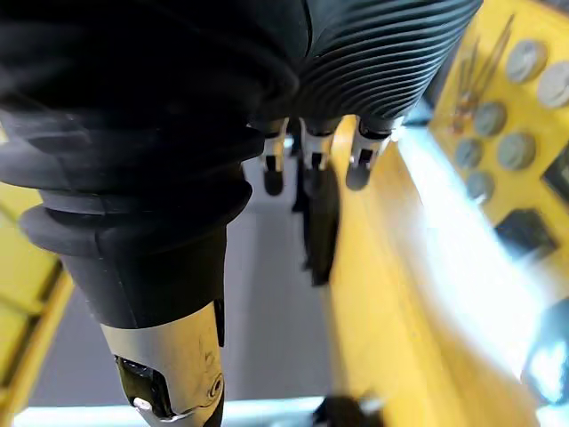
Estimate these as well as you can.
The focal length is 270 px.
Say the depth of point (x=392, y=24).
6 cm.
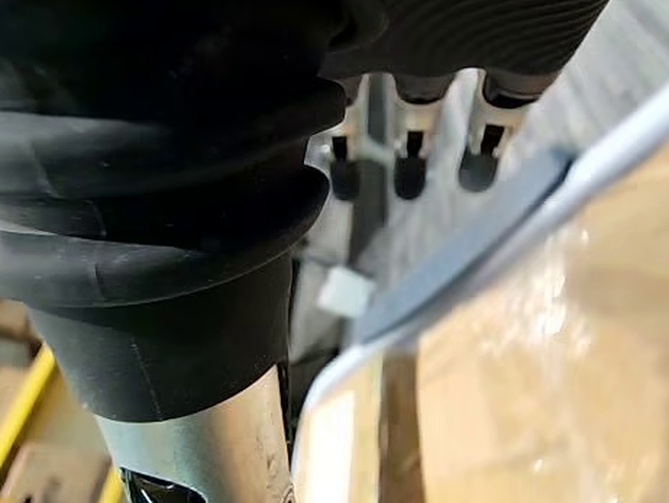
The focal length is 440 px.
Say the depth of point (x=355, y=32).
6 cm.
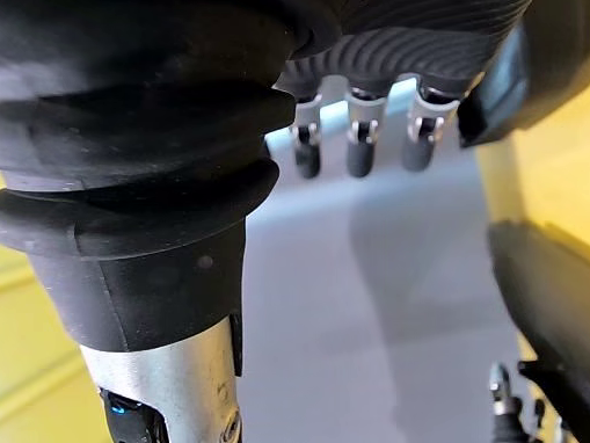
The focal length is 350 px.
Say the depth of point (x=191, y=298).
8 cm.
